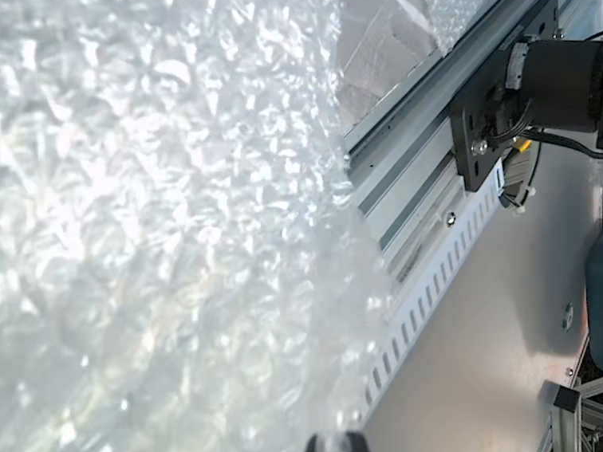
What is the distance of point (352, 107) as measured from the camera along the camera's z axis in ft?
0.82

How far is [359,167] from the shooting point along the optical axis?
0.879 feet

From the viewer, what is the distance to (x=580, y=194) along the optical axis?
24.55 inches

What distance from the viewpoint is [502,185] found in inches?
16.60

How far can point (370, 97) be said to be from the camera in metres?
0.26

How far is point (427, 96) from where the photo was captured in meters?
0.30

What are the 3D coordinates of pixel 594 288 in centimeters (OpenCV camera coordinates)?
(38.2, 7.4, 68.3)

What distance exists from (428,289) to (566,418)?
474mm

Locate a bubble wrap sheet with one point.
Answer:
(6,187)

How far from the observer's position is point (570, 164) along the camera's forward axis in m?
0.57

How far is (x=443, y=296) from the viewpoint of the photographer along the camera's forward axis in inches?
14.60

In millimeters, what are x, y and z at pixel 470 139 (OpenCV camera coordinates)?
(113, -54, 344)
